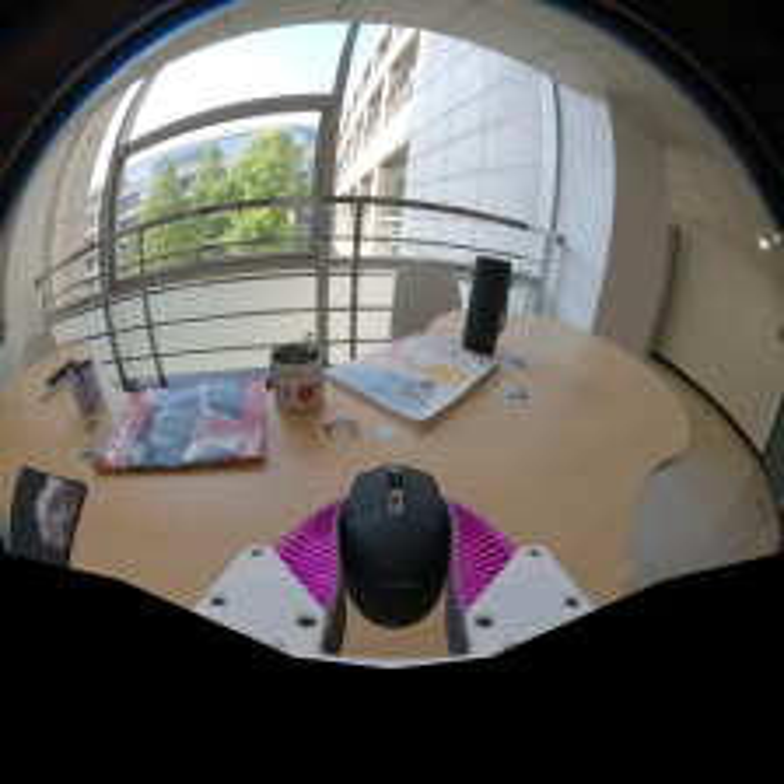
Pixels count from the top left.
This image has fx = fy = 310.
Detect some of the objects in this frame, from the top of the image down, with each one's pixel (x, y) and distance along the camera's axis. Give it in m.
1. gray chair: [421, 292]; 1.334 m
2. black cylindrical speaker: [488, 299]; 0.605 m
3. printed mug: [295, 369]; 0.374 m
4. blue puzzle piece: [512, 390]; 0.531 m
5. red and gray magazine: [211, 421]; 0.376 m

